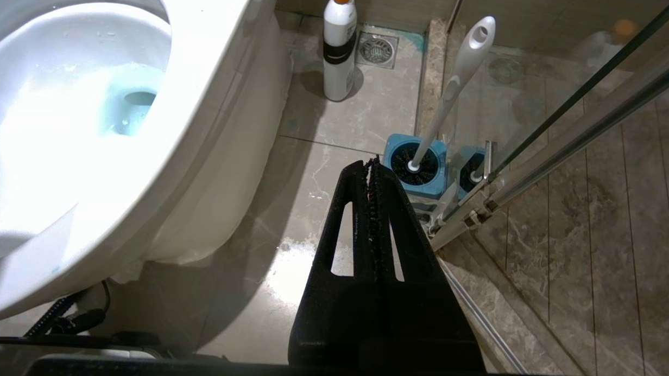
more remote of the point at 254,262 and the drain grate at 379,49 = the drain grate at 379,49
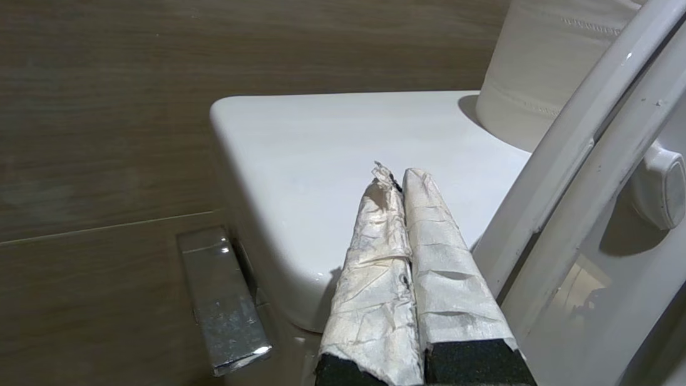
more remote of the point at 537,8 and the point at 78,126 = the point at 78,126
